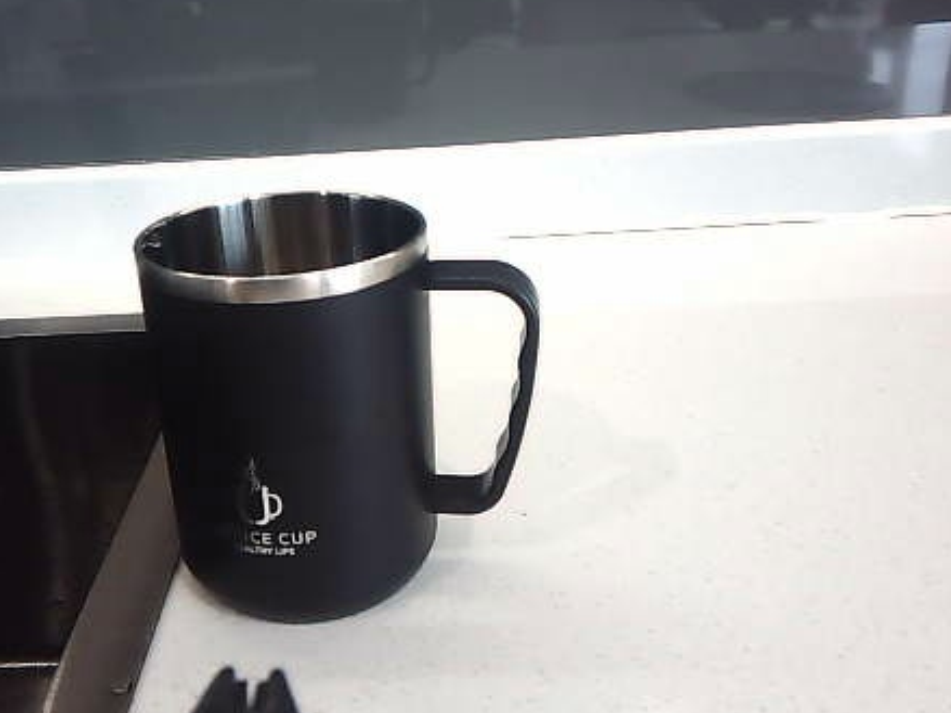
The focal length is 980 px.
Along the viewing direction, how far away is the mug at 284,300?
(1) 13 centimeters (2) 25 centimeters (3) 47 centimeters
2
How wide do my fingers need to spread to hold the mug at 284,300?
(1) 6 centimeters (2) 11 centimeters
2
